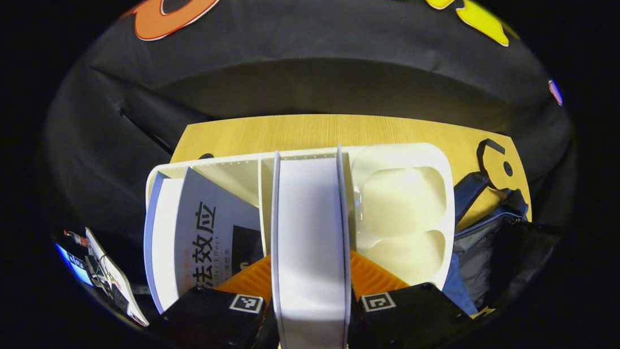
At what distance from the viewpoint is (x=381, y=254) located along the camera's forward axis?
0.136 meters

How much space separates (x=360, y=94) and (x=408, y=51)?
5.89 inches

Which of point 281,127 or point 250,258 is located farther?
point 281,127

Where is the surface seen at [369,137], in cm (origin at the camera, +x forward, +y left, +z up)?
(37.2, -13.2, 9.4)

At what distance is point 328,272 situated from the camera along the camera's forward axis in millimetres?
91

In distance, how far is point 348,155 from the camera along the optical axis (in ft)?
0.493

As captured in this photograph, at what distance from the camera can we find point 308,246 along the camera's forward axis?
0.100m

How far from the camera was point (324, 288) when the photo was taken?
85 mm

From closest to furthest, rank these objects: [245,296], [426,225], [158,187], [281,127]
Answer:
1. [245,296]
2. [158,187]
3. [426,225]
4. [281,127]

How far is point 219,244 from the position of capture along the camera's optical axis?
0.337 feet

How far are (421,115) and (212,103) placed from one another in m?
0.520

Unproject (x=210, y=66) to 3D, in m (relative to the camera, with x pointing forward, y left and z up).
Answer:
(0.252, 0.199, 0.244)

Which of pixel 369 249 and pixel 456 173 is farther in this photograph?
pixel 456 173

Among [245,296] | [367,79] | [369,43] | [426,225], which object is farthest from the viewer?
[367,79]

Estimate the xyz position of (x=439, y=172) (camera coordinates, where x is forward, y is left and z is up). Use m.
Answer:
(0.139, -0.124, 0.002)

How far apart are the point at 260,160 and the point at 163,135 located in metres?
0.622

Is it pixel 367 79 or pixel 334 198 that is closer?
pixel 334 198

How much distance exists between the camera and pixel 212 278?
0.085 meters

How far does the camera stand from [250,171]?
163 mm

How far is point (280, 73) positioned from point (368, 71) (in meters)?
0.162

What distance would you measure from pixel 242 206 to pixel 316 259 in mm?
81

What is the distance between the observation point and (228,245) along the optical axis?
11.3cm

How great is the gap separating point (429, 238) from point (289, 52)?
0.355 meters
